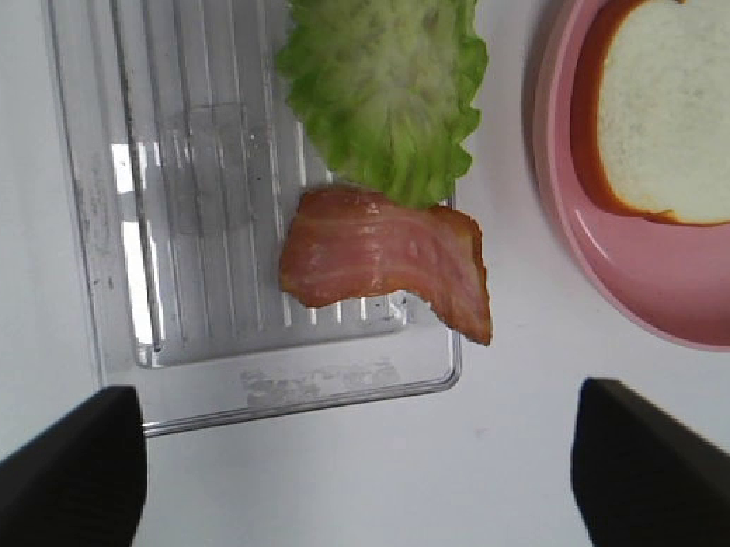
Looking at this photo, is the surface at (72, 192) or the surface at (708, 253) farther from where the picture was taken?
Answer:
The surface at (708, 253)
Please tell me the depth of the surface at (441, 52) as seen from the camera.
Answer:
235 millimetres
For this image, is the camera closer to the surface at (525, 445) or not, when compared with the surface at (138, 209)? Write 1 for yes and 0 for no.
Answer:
0
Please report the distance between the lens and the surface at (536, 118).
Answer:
287 millimetres
